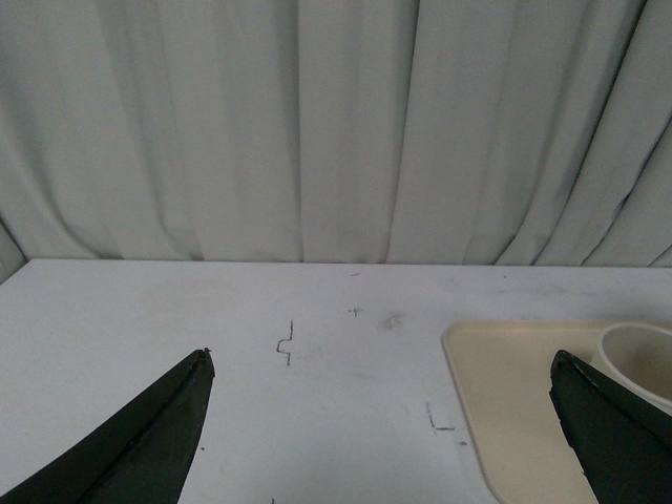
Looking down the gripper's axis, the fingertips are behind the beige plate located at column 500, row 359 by 25.9 cm.
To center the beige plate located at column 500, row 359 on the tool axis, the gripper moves 17.0 cm to the right and 25.2 cm down.
